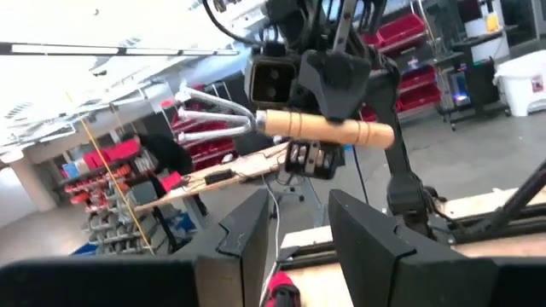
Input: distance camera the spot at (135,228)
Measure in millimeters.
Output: about 2746 millimeters
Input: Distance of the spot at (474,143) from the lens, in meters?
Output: about 2.943 meters
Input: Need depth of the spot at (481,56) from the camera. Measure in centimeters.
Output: about 344.4 centimeters
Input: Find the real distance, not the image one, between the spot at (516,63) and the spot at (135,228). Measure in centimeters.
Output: about 447.0 centimeters
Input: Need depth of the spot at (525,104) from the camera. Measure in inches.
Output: about 119.5 inches
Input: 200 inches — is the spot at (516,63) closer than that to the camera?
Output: yes
